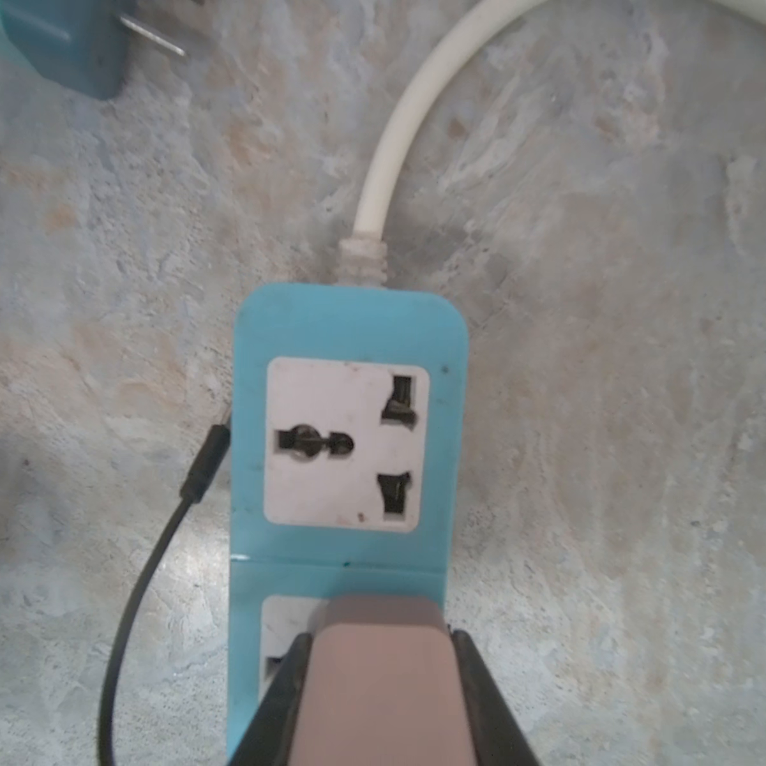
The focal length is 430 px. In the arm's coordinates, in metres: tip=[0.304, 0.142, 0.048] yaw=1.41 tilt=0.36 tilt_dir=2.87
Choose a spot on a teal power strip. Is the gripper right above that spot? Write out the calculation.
Teal power strip: at (305, 323)
Going straight down, the gripper lands at: (376, 571)
Error right in the image ≈ -0.015 m
Error up in the image ≈ 0.066 m
Image right, in the arm's axes = (cos(yaw), sin(yaw)) = (cos(1.41), sin(1.41)) = (0.160, 0.987)
Image up, in the arm's axes = (-sin(yaw), cos(yaw)) = (-0.987, 0.160)
Move = error right × image right + error up × image up = -0.015 × (0.160, 0.987) + 0.066 × (-0.987, 0.160) = (-0.068, -0.004) m
Target = tip + move = (0.304, 0.142) + (-0.068, -0.004) = (0.236, 0.138) m
Length of the move = √((-0.068)² + (-0.004)²) = 0.068 m
Lined up (within 0.02 m)? 0.068 ≥ 0.02, so no
